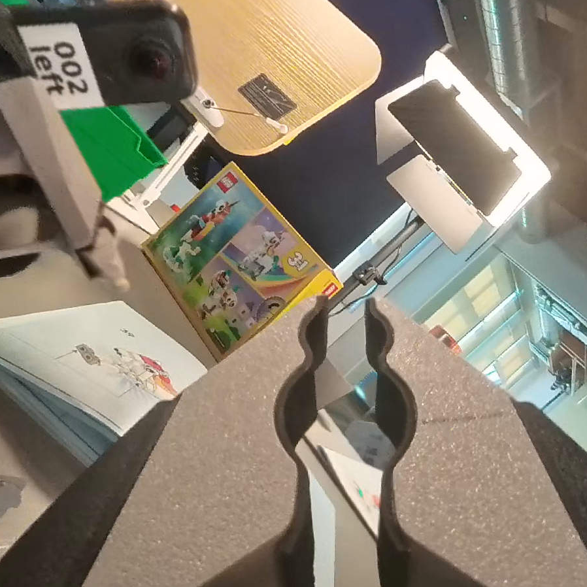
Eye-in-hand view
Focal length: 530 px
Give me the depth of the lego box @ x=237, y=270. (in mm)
548

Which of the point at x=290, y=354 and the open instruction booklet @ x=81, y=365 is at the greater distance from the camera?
open instruction booklet @ x=81, y=365

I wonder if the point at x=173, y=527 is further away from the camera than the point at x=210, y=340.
No.

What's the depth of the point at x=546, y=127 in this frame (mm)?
4065

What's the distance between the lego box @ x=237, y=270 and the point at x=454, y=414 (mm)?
469

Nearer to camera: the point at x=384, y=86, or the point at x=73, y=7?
point at x=73, y=7

